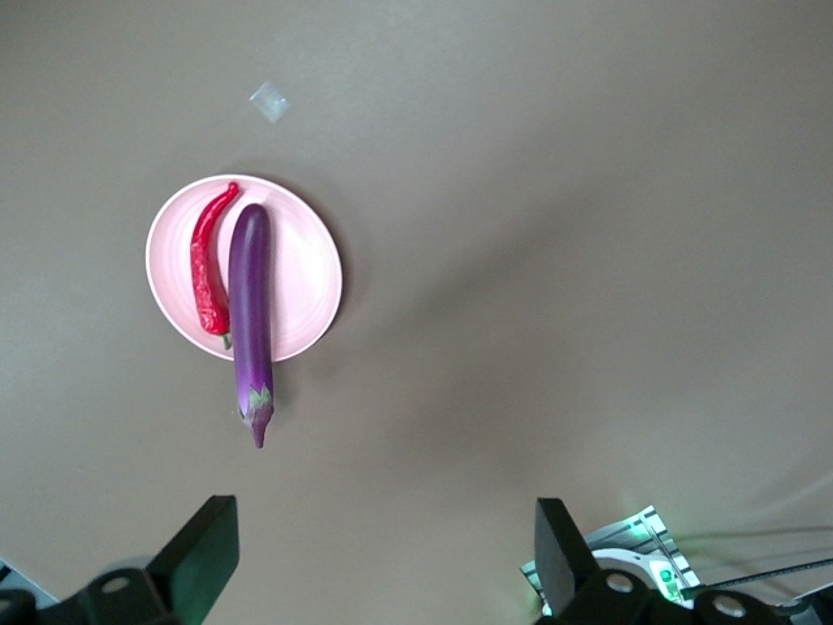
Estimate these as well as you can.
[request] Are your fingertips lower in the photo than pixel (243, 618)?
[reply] no
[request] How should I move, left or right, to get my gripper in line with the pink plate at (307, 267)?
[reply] left
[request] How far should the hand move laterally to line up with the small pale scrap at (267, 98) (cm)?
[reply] left by 13.5
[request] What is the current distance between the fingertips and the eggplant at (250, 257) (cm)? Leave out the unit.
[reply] 37.4
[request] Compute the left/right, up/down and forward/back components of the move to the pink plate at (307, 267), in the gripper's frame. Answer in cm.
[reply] left by 10.8, up by 8.3, forward by 37.3
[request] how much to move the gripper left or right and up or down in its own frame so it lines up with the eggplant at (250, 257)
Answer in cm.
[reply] left by 15.3, up by 9.2
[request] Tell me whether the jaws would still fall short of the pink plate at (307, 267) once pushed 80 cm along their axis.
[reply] no
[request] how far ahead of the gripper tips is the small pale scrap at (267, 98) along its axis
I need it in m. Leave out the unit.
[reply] 0.332
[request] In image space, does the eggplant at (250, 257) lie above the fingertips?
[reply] yes
